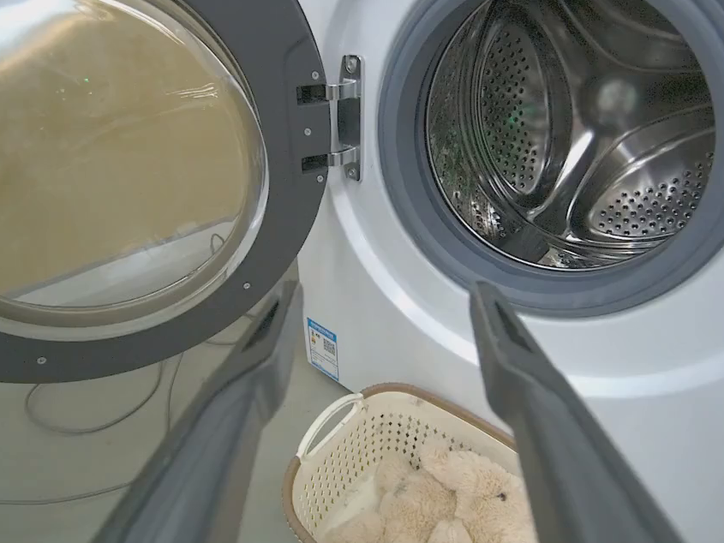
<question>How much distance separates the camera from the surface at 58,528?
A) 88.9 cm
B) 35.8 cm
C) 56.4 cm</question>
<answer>C</answer>
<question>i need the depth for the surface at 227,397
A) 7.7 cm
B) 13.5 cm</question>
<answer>A</answer>
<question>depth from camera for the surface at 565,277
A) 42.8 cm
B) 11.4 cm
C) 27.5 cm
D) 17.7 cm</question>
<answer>A</answer>
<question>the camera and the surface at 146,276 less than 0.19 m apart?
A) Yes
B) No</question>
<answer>B</answer>
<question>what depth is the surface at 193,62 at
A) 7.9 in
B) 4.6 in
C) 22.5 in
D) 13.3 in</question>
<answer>D</answer>
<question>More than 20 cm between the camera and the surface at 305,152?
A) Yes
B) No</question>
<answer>A</answer>
